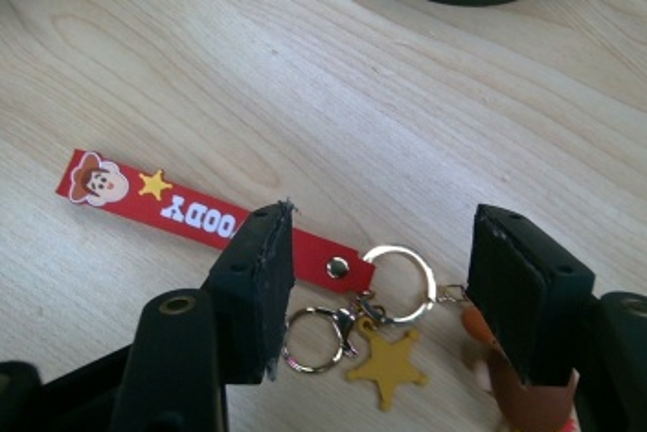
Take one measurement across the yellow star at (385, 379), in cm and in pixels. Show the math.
Real size ≈ 2.5 cm
Endpoints: (378, 408), (395, 340)
Apparent size = √((395 − 378)² + (408 − 340)²) = 70 px
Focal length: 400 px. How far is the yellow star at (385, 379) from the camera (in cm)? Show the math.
Depth = focal length × real size ÷ apparent size = 400 × 2.5 ÷ 70 = 14.3 cm
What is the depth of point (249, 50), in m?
0.16
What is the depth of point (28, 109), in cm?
14.3
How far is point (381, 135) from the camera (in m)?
0.16
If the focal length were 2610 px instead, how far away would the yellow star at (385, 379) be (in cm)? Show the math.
Depth = focal length × real size ÷ apparent size = 2610 × 2.5 ÷ 70 = 93.2 cm
